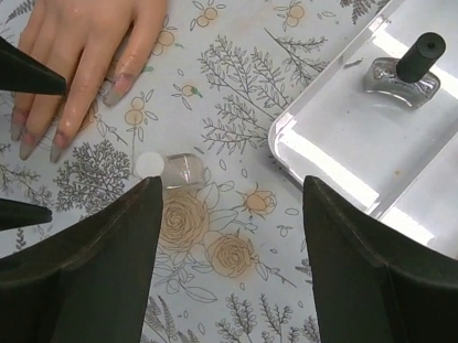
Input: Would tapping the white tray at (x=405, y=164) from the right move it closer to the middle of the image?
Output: yes
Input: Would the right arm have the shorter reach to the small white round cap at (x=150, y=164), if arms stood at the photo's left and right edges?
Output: no
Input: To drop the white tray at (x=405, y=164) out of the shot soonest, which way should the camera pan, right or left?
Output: left
